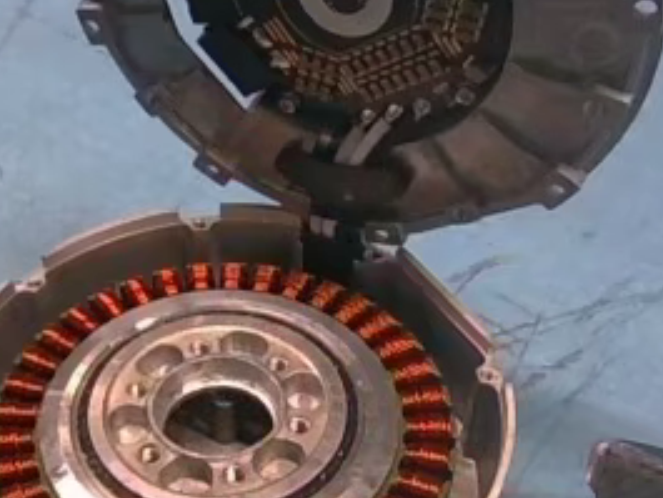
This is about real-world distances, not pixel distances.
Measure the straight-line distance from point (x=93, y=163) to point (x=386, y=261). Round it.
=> 10 centimeters
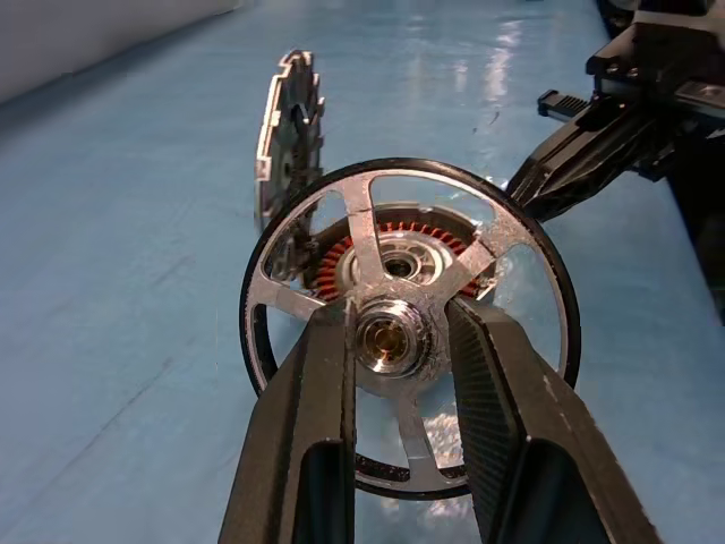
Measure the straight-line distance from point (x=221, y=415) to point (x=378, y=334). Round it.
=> 12 centimeters
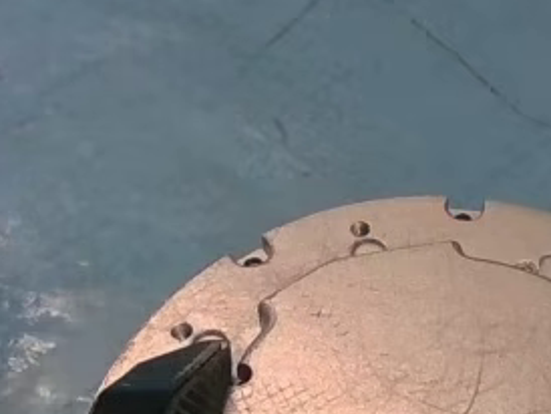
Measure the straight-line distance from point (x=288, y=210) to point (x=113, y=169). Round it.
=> 5 centimeters
